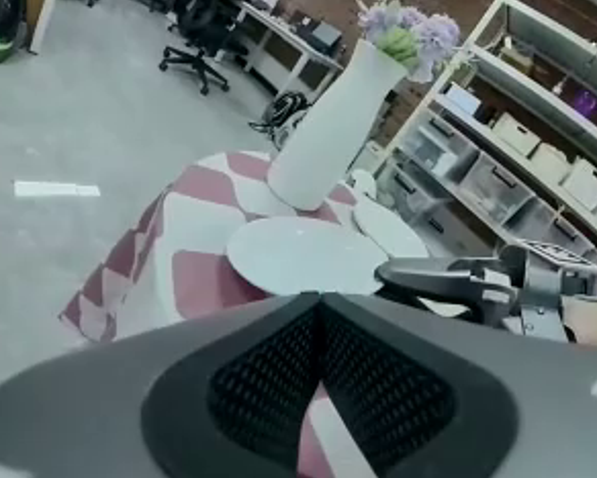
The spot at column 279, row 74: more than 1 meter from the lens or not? yes
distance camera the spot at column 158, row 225 In camera coordinates, the spot at column 158, row 225 has a depth of 0.27 meters.
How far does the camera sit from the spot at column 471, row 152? The spot at column 471, row 152 lies at roughly 1.66 meters from the camera.
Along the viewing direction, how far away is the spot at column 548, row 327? The range from the camera to the spot at column 548, row 327 is 0.17 meters.
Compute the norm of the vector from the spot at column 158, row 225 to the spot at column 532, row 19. From the spot at column 158, row 225 to the spot at column 532, row 19 it is 2.39 meters.
